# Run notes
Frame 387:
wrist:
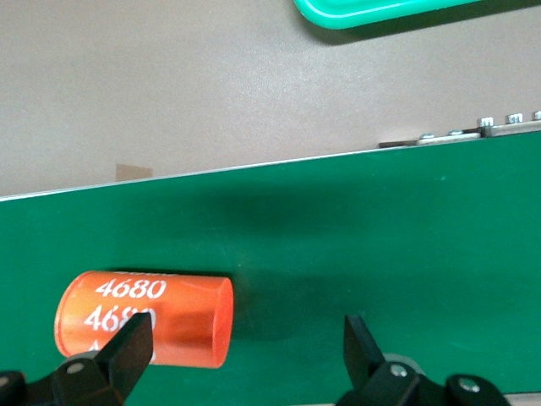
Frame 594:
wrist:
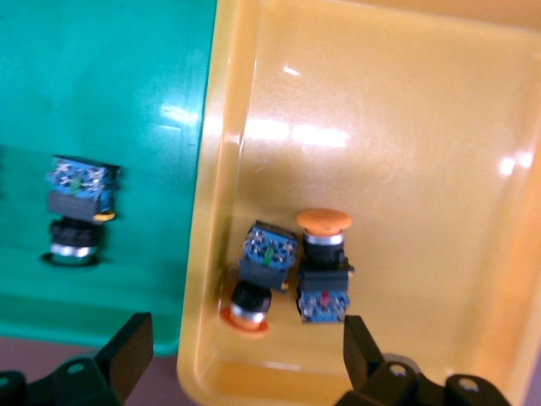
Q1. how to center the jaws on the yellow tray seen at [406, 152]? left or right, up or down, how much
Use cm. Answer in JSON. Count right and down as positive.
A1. {"right_cm": 11.2, "down_cm": -8.9}

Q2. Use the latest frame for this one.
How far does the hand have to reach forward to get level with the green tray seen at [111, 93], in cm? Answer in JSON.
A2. {"estimate_cm": 8.7}

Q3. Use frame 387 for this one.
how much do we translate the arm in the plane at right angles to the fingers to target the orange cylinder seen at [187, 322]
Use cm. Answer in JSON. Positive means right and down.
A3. {"right_cm": -3.1, "down_cm": -0.3}

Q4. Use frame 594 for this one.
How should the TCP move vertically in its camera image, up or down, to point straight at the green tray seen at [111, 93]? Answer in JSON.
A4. {"estimate": "up"}

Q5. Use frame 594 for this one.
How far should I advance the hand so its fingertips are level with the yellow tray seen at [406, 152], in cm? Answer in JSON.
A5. {"estimate_cm": 9.0}

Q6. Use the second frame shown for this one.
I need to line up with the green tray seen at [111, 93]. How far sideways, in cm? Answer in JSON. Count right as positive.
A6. {"right_cm": -10.5}

